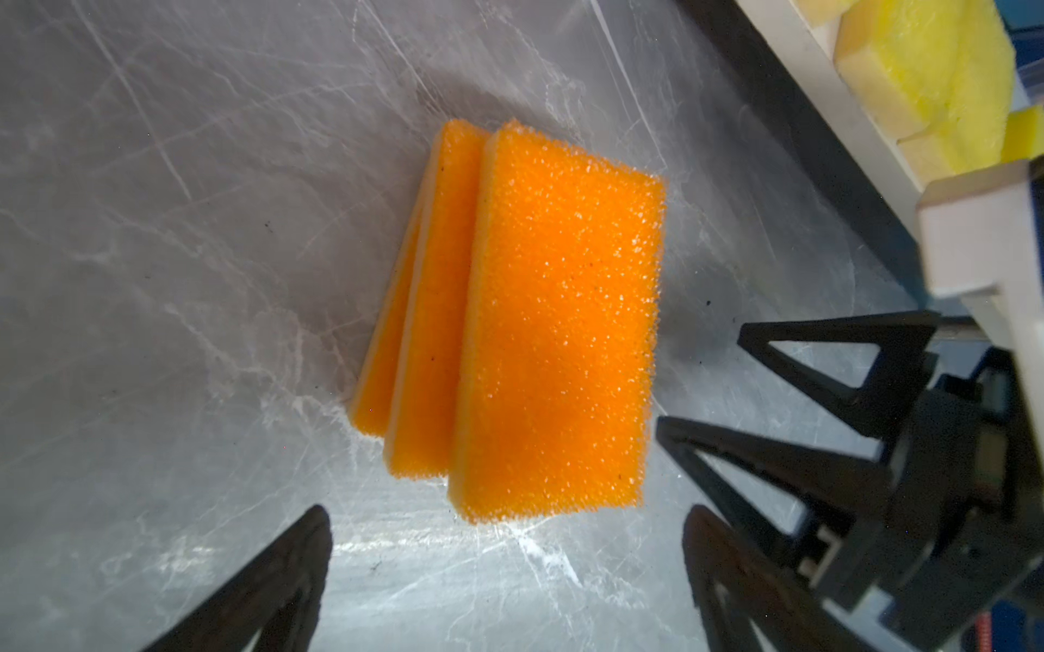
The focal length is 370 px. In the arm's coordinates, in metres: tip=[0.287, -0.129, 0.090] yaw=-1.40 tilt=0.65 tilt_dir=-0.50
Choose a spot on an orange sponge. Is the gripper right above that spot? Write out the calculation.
Orange sponge: pixel (375, 386)
Spot straight below the gripper: (482, 505)
Offset right in the image ≈ -0.025 m
Offset up in the image ≈ 0.029 m
Image right, in the arm's axes = (cos(yaw), sin(yaw)) = (cos(-1.40), sin(-1.40)) = (0.170, -0.985)
Image up, in the arm's axes = (-sin(yaw), cos(yaw)) = (0.985, 0.170)
Move = offset right * image right + offset up * image up = -0.025 * (0.170, -0.985) + 0.029 * (0.985, 0.170) = (0.024, 0.030) m
Target = tip + move = (0.287, -0.129) + (0.024, 0.030) = (0.311, -0.099) m
Distance to move = sqrt(0.024^2 + 0.030^2) = 0.038 m
Lined up (within 0.02 m)? 0.038 >= 0.02, so no
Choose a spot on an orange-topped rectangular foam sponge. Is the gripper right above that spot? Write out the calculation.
Orange-topped rectangular foam sponge: pixel (560, 320)
Spot straight below the gripper: (482, 505)
Offset right in the image ≈ 0.027 m
Offset up in the image ≈ 0.051 m
Image right, in the arm's axes = (cos(yaw), sin(yaw)) = (cos(-1.40), sin(-1.40)) = (0.170, -0.985)
Image up, in the arm's axes = (-sin(yaw), cos(yaw)) = (0.985, 0.170)
Move = offset right * image right + offset up * image up = 0.027 * (0.170, -0.985) + 0.051 * (0.985, 0.170) = (0.055, -0.018) m
Target = tip + move = (0.287, -0.129) + (0.055, -0.018) = (0.342, -0.147) m
Distance to move = sqrt(0.055^2 + (-0.018)^2) = 0.058 m
Lined up (within 0.02 m)? 0.058 >= 0.02, so no
